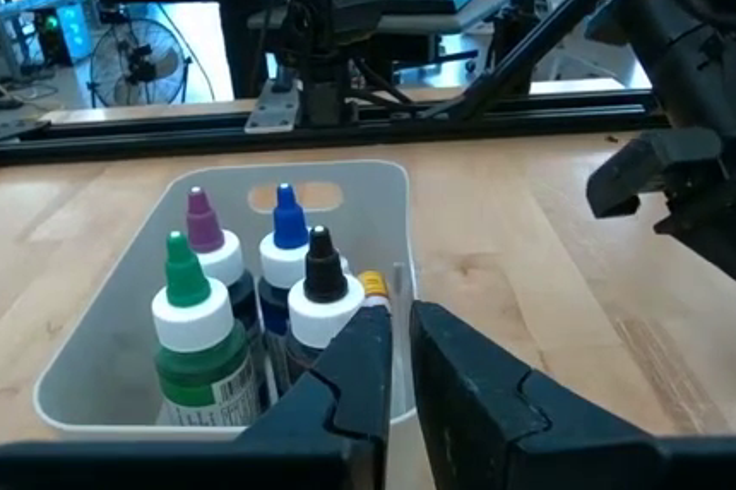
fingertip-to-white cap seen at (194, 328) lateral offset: Left 2.4 in.
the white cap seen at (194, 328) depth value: 7.5 in.
